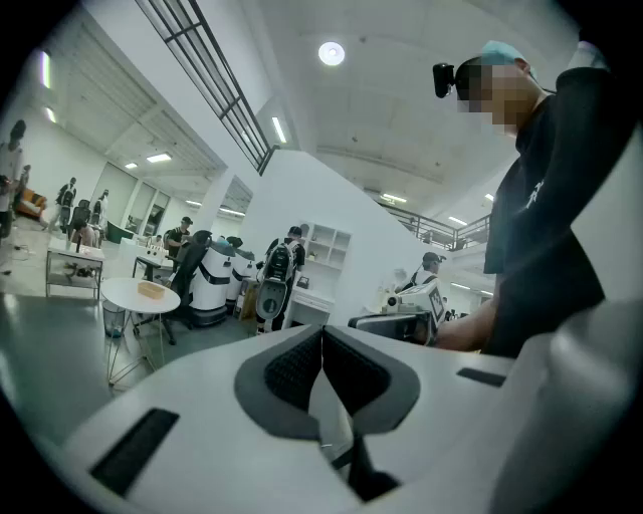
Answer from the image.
Give me the range from the camera to the point at <338, 247>. In metres, please.

2.58

What's the 3D distance the point at <213, 342> to the point at <338, 247>? In metres, please.

2.21

Work out which of the point at <334, 130> and the point at <213, 342> is closer to the camera.

point at <213, 342>

I need to know: is the point at <330, 252> over 1 m from the camera?

yes

